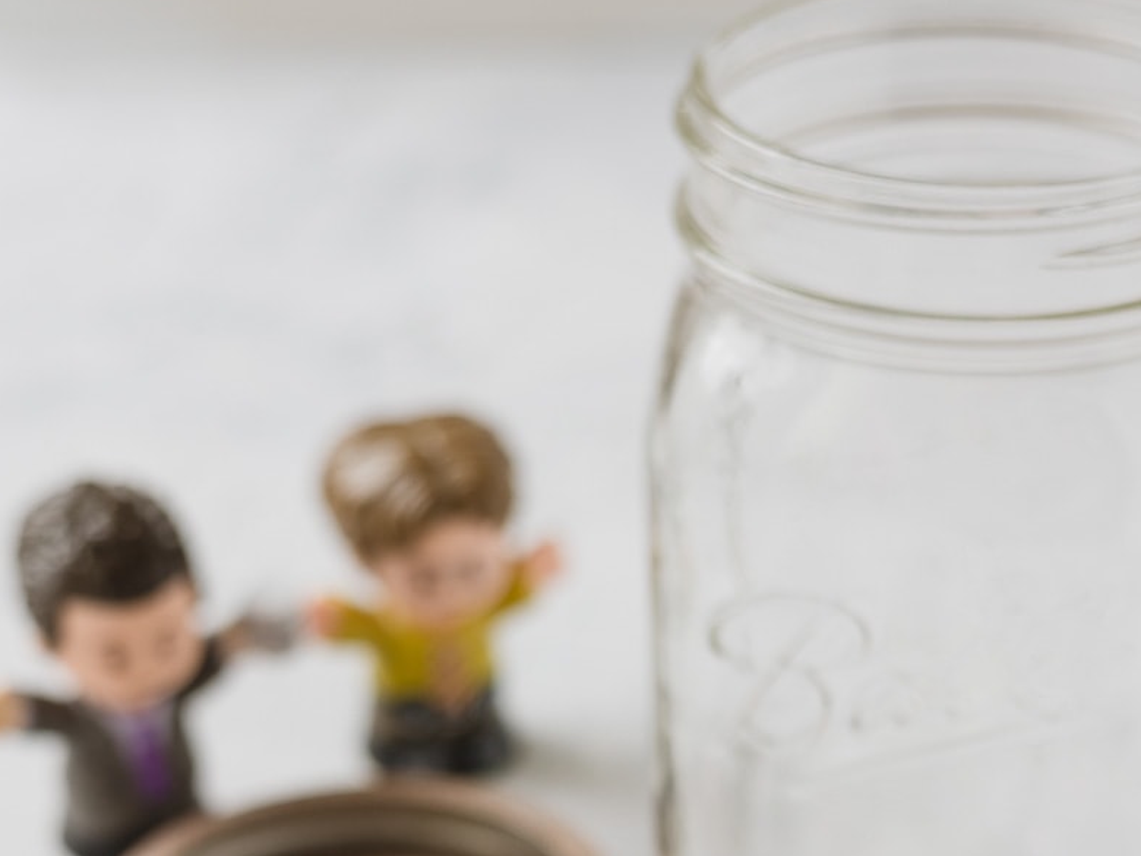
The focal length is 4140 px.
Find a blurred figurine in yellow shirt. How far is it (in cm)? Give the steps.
Pixel: (430, 583)
Edge pixels: (417, 420), (443, 771)
Apparent span = √((443 - 417)² + (771 - 420)²) = 352 px
True span ≈ 5.9 cm
Distance from the camera = focal length × true span / apparent span = 4140 × 5.9 / 352 = 69.4 cm
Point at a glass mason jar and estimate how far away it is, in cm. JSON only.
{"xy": [969, 572], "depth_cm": 62.2}
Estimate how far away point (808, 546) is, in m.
0.628
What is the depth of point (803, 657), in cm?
62.3
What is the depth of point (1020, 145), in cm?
64.8
